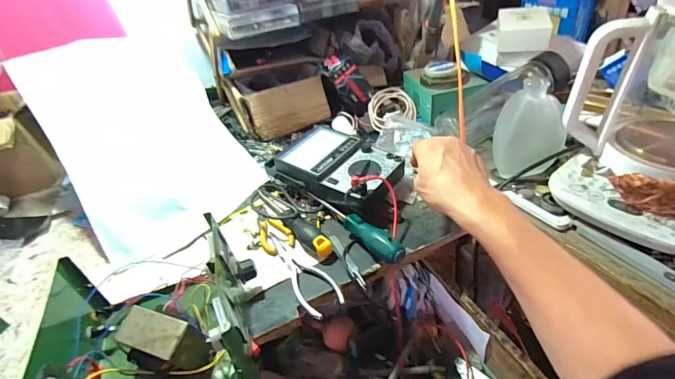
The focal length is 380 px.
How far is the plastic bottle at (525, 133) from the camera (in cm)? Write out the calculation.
Edge pixels: (529, 77), (529, 166)
Actual size: about 12.5 cm
Size in pixels = 166 - 77 = 89 px
Depth = focal length * actual size / size in pixels = 380 * 12.5 / 89 = 53.4 cm
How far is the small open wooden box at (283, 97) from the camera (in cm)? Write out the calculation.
Edge pixels: (233, 111), (324, 89)
Actual size: about 18.1 cm
Size in pixels = sqrt((324 - 233)^2 + (111 - 89)^2) = 94 px
Depth = focal length * actual size / size in pixels = 380 * 18.1 / 94 = 73.2 cm
